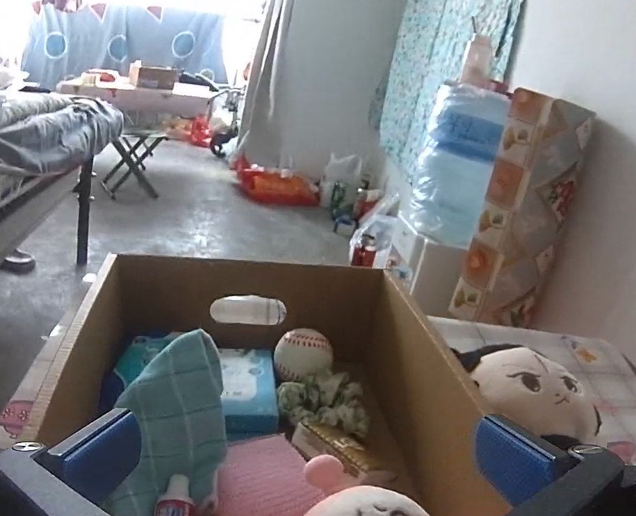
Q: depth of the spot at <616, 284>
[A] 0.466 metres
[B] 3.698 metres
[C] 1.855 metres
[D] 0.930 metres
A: [D] 0.930 metres
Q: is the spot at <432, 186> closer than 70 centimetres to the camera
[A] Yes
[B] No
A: [B] No
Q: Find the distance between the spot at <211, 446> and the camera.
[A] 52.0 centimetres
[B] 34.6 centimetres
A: [B] 34.6 centimetres
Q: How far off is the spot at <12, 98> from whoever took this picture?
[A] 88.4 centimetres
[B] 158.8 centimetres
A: [A] 88.4 centimetres
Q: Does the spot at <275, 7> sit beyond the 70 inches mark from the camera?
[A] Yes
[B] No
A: [A] Yes
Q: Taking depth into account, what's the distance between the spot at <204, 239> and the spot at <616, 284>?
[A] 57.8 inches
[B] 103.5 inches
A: [A] 57.8 inches
